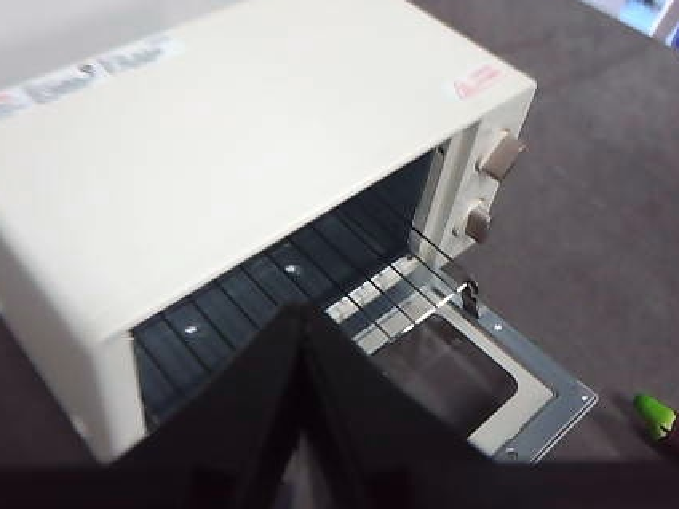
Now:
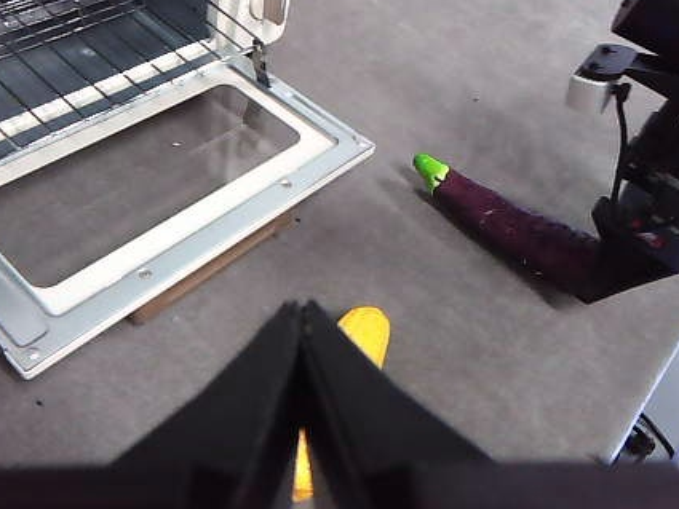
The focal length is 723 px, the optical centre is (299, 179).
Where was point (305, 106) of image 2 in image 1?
[516, 341]
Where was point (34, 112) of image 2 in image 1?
hidden
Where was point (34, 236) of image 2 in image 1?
hidden
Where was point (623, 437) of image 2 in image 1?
out of view
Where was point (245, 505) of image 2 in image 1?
on the gripper
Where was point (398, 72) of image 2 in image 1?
[597, 266]
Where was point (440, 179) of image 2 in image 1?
[666, 429]
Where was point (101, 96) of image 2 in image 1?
hidden
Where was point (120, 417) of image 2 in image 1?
out of view
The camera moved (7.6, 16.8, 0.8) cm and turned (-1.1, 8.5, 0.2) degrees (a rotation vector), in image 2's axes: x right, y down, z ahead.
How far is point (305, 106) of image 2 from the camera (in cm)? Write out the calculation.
Match in image 1: (516, 341)
Lens distortion: small
With the camera's turn undone = (516, 341) rotated by (1.1, -8.5, -0.2) degrees = (403, 321)
Parallax in y = 321 − 106 = 215 px
Pixels from centre = 321 − 179 = 142 px
Depth = (focal length × move down − pixels from centre × move ahead) / parallax = (723 × 16.8 − 142 × 0.8) / 215 = (12146.4 − 113.6) / 215 = 12032.8 / 215 = 56.0 cm
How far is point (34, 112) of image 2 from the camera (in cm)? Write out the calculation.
Match in image 1: hidden, so can't triangulate
Depth by eye ≈ 49.0 cm
